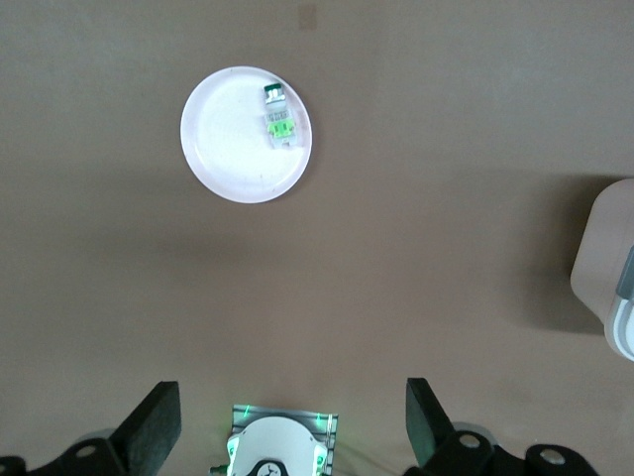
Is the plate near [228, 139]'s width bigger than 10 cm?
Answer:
yes
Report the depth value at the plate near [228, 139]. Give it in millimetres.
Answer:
Around 551 mm.
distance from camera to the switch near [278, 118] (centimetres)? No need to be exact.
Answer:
I'd say 51 cm.
